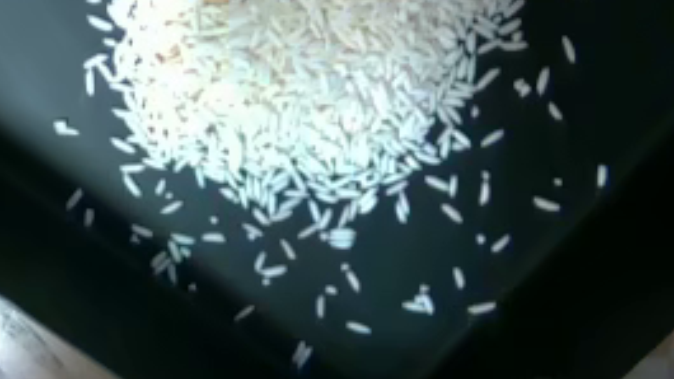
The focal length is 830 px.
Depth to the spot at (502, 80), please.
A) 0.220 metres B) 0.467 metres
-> A
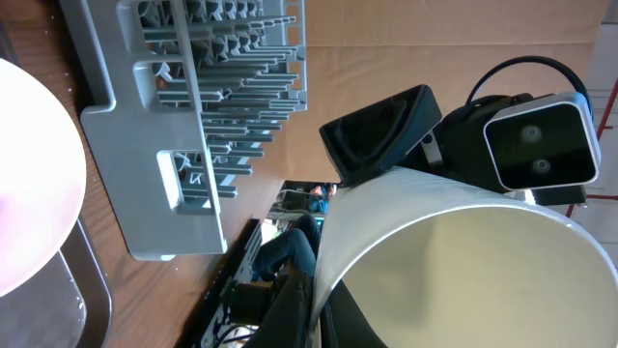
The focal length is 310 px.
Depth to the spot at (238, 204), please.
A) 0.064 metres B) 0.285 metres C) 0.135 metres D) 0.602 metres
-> D
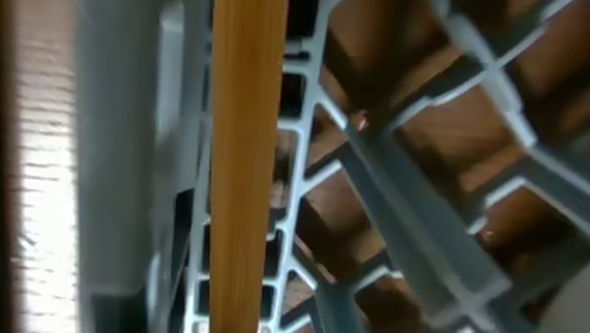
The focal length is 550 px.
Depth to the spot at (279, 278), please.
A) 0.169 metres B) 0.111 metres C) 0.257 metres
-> A
